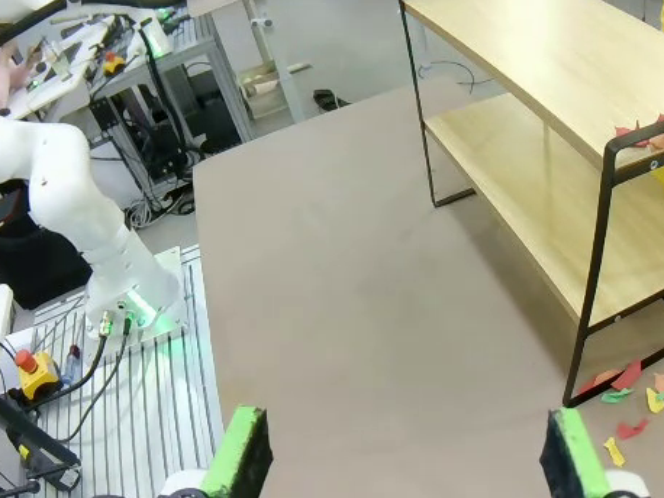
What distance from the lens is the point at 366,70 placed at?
3.203m

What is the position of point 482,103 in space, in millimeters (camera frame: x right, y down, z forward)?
(212, -210, 707)

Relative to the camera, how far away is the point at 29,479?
2.312ft

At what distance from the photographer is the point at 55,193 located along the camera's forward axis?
0.735 m

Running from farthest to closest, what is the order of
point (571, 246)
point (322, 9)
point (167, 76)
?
point (322, 9)
point (167, 76)
point (571, 246)

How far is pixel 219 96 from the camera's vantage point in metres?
2.612

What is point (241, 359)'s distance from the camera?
712 millimetres

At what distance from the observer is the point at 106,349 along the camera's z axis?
96.8cm

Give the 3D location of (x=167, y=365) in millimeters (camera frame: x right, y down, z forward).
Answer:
(-308, 214, 925)

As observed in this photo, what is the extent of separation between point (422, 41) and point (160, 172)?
66.17 inches

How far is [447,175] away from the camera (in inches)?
34.19

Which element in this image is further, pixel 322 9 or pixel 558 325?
pixel 322 9

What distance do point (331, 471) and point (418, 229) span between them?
0.392 meters

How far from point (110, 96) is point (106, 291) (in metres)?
1.511

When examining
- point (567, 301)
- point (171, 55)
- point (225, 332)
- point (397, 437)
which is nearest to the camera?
point (567, 301)

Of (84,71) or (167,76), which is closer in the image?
(84,71)

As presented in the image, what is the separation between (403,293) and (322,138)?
0.448m

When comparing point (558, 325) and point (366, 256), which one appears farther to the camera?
point (366, 256)

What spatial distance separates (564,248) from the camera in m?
0.495

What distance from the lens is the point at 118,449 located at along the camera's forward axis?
0.819m

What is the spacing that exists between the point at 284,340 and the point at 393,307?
15.7 centimetres

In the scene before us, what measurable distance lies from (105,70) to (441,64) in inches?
66.79

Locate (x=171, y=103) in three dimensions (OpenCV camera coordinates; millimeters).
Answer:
(-750, -675, 2299)
